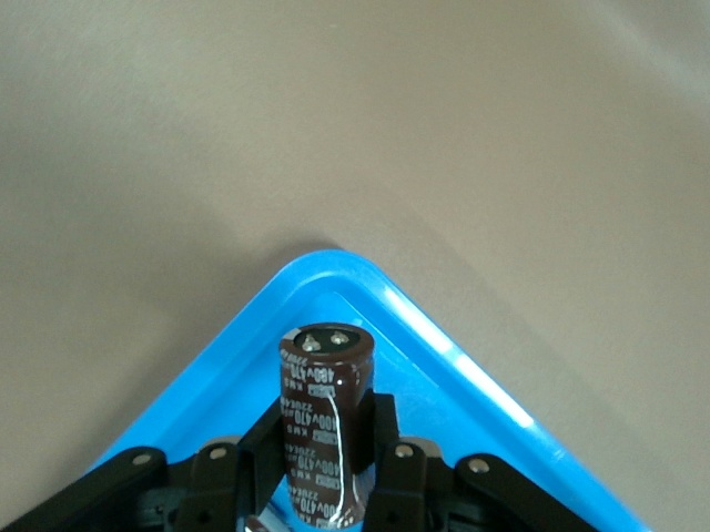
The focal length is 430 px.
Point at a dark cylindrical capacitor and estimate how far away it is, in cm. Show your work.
Location: (326, 357)
Opposite edges: (284, 426), (366, 426)
Size in the image = 366 − 284 = 82 px
True size ≈ 2.5 cm
Depth = focal length × true size / size in the image = 430 × 2.5 / 82 = 13.1 cm
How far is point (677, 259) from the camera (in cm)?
28.4
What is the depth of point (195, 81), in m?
0.232
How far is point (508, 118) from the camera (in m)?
0.260
